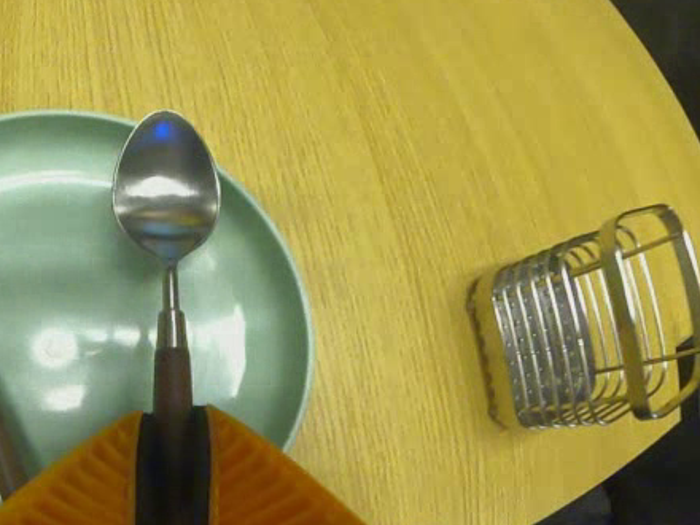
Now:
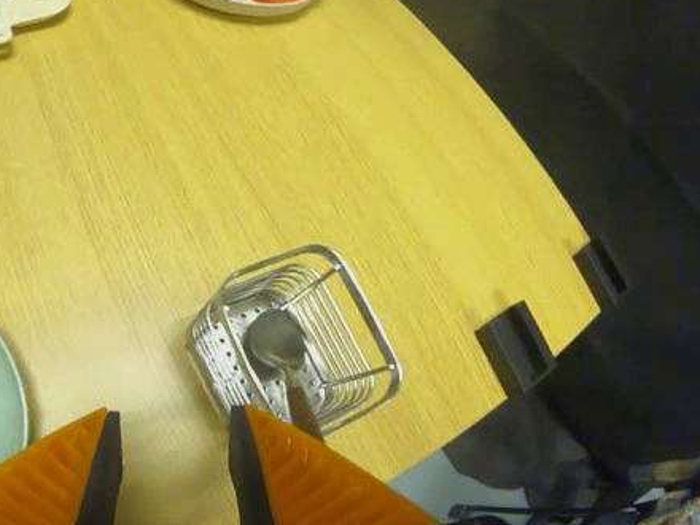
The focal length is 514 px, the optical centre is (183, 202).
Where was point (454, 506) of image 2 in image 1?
hidden
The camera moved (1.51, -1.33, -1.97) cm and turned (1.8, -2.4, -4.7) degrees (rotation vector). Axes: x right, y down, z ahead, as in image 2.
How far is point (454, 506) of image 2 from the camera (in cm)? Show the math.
Same point in image 1: hidden, so can't triangulate
Estimated depth ≈ 95.7 cm
